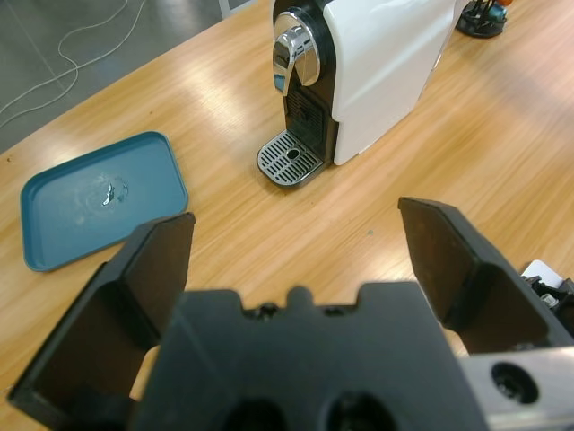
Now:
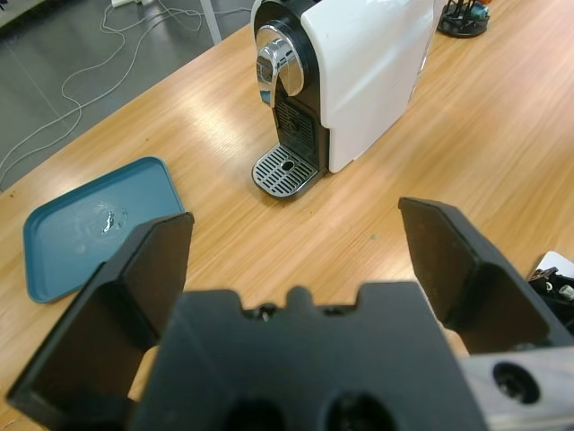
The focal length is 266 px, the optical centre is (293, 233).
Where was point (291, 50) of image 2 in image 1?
[310, 40]
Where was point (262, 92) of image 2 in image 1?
[275, 77]
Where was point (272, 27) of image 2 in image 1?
[292, 14]
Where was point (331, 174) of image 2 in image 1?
[335, 166]
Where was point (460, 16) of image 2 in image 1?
[478, 15]
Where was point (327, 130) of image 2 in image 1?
[337, 123]
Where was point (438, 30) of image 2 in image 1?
[455, 29]
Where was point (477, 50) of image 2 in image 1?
[491, 52]
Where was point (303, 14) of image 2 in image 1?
[326, 5]
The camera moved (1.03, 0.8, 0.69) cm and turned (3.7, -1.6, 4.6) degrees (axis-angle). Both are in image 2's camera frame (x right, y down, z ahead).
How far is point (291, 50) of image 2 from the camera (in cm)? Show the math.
In image 1: (310, 40)
Lens distortion: small
Corrected for the turn = (310, 40) rotated by (-3.7, 1.6, -4.6) degrees = (302, 64)
Shift in y = 64 - 50 = 14 px
Pixels from centre = 64 - 233 = -169 px
Depth = (focal length × move down - pixels from centre × move ahead) / shift = (266 × 0.8 - (-169) × 0.69) / 14 = (212.8 - (-116.61)) / 14 = 329.41 / 14 = 23.5 cm
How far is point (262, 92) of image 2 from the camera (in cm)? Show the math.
In image 1: (275, 77)
Lens distortion: small
Corrected for the turn = (275, 77) rotated by (-3.7, 1.6, -4.6) degrees = (272, 101)
Shift in x = 272 - 262 = 10 px
Pixels from centre = 272 - 293 = -21 px
Depth = (focal length × move right - pixels from centre × move ahead) / shift = (266 × 1.03 - (-21) × 0.69) / 10 = (273.98 - (-14.49)) / 10 = 288.47 / 10 = 28.8 cm
